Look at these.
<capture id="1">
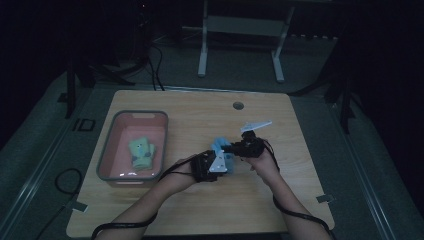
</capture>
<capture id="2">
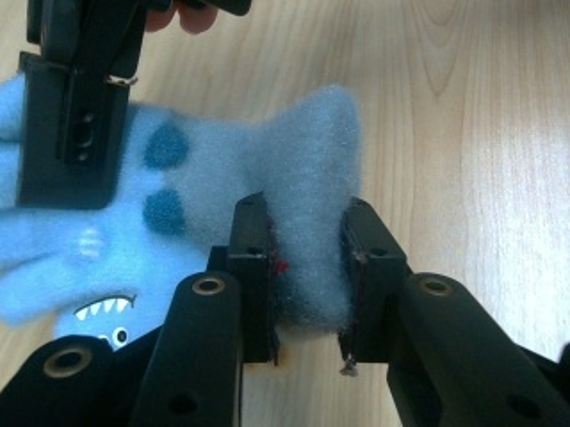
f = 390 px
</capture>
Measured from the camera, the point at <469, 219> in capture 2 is 17 cm away.
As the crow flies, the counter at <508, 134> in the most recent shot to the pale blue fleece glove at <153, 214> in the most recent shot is 16 cm.
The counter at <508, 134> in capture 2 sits 18 cm from the camera.
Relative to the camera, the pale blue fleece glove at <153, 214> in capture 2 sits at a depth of 10 cm.
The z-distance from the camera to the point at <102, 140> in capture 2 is 9 cm.
